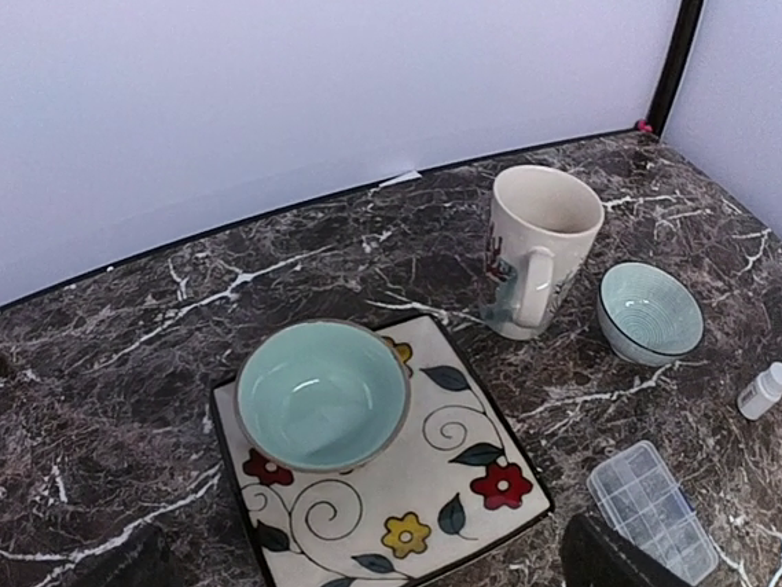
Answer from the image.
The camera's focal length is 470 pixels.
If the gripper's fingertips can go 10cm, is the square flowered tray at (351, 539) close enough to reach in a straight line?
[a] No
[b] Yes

[a] No

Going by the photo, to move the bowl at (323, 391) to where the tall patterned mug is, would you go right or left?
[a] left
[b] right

[b] right

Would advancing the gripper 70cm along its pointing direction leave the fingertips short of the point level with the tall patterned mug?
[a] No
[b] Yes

[a] No

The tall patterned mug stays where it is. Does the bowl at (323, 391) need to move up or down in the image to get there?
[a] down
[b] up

[b] up

